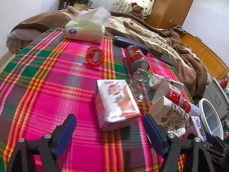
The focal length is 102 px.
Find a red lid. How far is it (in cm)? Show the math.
Location: (95, 55)
Opposite edges: (94, 46), (94, 67)
Apparent span = 67 - 46 = 21 px
Actual span ≈ 4.7 cm
Depth = focal length * actual span / apparent span = 102 * 4.7 / 21 = 22.8 cm
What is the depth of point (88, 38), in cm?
30.2
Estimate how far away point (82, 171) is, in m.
0.089
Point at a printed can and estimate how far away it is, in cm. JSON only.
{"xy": [136, 53], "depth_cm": 24.5}
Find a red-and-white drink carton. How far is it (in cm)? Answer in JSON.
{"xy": [116, 101], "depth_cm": 13.9}
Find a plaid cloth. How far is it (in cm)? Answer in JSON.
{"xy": [45, 95], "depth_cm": 14.4}
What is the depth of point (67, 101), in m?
0.153
